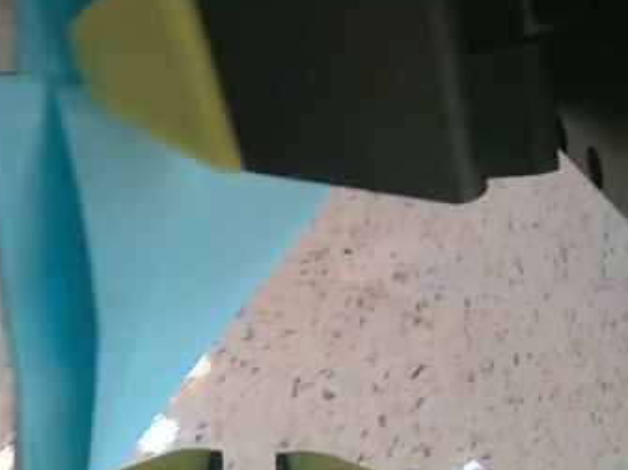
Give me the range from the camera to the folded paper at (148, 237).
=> Looking through the camera, the folded paper at (148, 237) is about 0.145 metres away.
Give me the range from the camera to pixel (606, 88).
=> Looking through the camera, pixel (606, 88) is about 0.096 metres away.
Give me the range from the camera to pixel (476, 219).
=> Looking through the camera, pixel (476, 219) is about 0.220 metres away.
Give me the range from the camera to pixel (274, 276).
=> Looking through the camera, pixel (274, 276) is about 0.169 metres away.
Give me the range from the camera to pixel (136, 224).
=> Looking through the camera, pixel (136, 224) is about 0.143 metres away.
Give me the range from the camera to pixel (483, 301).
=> Looking through the camera, pixel (483, 301) is about 0.226 metres away.
